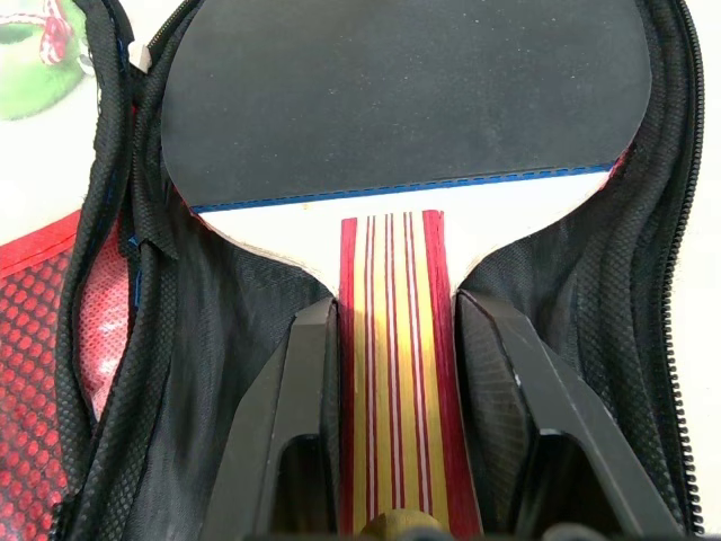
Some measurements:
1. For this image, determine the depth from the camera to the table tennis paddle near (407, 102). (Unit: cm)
12 cm.
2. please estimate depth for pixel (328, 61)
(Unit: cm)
Maybe 13 cm.
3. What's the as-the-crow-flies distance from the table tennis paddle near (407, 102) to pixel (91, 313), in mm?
Close to 97 mm.
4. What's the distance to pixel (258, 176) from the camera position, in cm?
Roughly 11 cm.
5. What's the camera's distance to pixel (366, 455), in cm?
Maybe 8 cm.
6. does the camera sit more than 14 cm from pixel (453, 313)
no
